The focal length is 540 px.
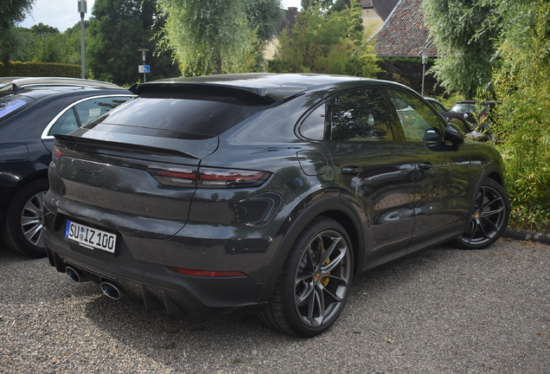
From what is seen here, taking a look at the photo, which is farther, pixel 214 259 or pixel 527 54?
pixel 527 54

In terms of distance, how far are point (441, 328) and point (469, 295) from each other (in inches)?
30.0

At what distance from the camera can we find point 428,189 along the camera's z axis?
173 inches

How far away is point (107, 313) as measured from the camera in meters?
3.76

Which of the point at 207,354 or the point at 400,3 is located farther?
the point at 400,3

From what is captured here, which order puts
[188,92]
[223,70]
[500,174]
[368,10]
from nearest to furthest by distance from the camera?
[188,92] → [500,174] → [223,70] → [368,10]

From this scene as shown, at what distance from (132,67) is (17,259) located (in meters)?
56.7

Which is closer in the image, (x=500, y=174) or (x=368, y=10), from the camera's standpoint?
(x=500, y=174)

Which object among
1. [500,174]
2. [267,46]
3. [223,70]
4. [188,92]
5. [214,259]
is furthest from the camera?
[267,46]

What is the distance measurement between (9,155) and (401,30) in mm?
46205

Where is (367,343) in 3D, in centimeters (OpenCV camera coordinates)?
(59, 100, 347)

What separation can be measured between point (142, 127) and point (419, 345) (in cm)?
222

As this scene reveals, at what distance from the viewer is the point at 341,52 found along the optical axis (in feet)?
126

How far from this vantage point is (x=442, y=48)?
25.2 metres

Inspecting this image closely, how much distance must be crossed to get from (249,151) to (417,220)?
6.00 ft

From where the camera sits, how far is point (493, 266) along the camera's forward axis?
5.15m

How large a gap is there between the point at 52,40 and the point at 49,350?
201ft

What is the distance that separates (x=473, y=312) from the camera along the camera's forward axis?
4.00 metres

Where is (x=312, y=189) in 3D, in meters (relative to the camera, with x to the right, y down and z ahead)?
(0.23, 0.01, 3.28)

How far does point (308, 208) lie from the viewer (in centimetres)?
323

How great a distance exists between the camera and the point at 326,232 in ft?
11.4

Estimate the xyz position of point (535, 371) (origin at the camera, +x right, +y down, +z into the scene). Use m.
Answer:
(1.52, 1.08, 3.16)

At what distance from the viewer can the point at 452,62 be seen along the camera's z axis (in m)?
25.2
